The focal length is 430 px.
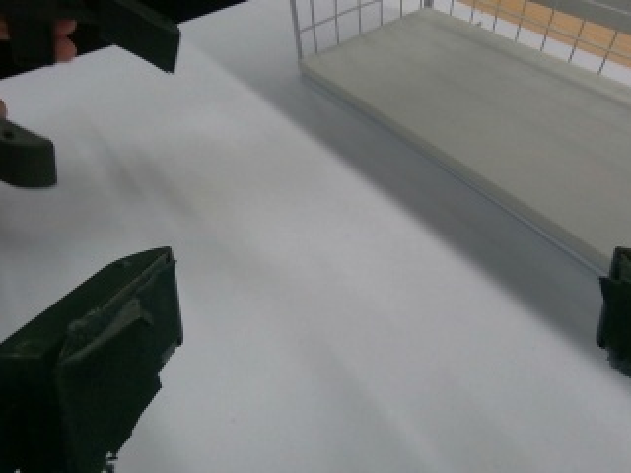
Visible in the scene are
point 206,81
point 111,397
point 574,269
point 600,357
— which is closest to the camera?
point 111,397

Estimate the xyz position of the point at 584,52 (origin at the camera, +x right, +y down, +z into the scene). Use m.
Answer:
(0.238, -0.164, 0.359)

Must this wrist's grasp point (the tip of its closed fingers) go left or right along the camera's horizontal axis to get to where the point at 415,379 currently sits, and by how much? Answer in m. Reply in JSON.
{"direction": "right", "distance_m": 0.028}

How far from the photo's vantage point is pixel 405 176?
279mm

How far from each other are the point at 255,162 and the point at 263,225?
0.06 m

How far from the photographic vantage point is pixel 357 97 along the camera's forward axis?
31.7 cm

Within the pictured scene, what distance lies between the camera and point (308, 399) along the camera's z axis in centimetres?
19.5

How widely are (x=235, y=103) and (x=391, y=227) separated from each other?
0.18 meters

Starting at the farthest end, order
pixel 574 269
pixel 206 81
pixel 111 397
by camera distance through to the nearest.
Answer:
pixel 206 81 > pixel 574 269 > pixel 111 397

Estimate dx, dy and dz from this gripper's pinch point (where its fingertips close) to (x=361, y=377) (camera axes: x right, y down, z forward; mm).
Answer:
(4, 59, 87)

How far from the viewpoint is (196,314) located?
0.23 meters

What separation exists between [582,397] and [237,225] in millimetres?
202

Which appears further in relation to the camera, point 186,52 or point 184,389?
point 186,52

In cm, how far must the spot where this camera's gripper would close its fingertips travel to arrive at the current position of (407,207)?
15.7

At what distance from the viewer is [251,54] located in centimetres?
40.5

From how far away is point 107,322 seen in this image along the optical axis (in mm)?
67

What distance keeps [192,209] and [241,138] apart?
0.07 metres

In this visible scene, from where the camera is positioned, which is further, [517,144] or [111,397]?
[517,144]

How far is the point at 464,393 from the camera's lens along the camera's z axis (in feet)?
0.61

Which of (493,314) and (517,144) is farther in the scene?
(517,144)

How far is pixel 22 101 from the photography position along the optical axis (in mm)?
385

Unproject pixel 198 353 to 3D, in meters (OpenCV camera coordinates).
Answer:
(-0.057, 0.058, 0.216)

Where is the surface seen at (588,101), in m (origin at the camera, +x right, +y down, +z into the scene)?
(0.192, -0.095, 0.285)

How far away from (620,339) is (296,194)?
0.720 ft

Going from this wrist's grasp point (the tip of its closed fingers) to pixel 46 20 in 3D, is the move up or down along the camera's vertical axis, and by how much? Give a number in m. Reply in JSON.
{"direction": "up", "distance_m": 0.105}

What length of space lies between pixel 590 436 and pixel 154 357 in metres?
0.18

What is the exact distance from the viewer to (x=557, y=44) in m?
0.37
